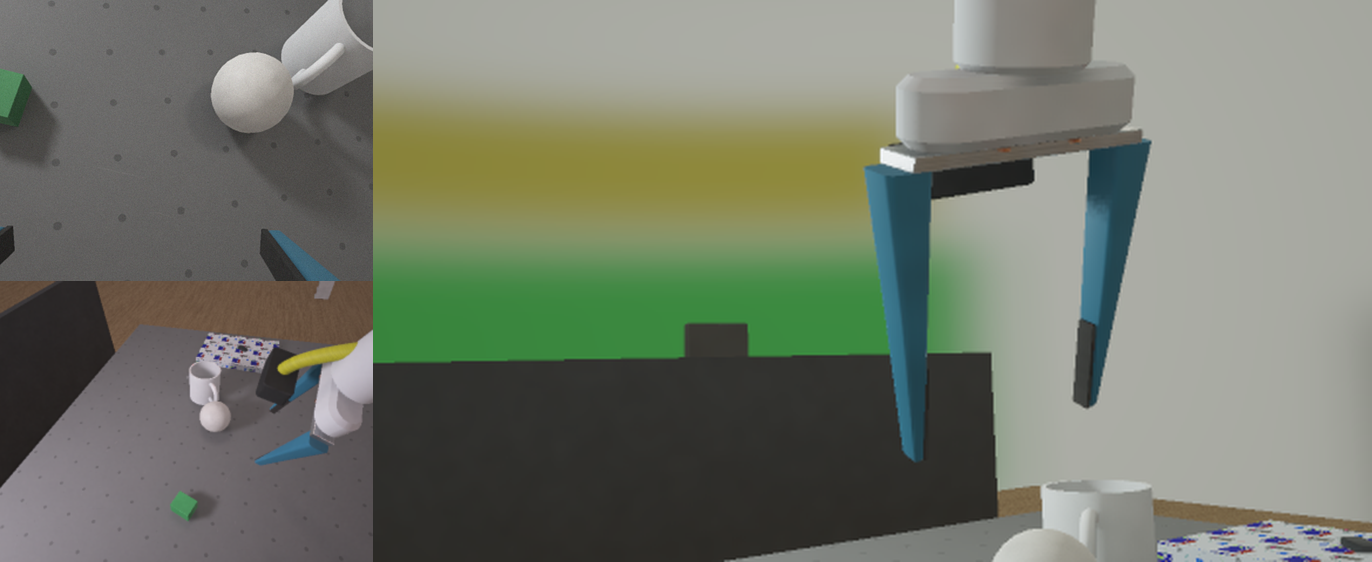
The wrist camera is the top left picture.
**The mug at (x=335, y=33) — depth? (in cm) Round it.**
about 23 centimetres

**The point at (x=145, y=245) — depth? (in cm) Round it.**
about 22 centimetres

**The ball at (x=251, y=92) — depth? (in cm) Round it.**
about 21 centimetres

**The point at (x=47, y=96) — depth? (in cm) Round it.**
about 23 centimetres

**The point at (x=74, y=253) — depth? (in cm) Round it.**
about 21 centimetres

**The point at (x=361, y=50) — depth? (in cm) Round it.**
about 23 centimetres

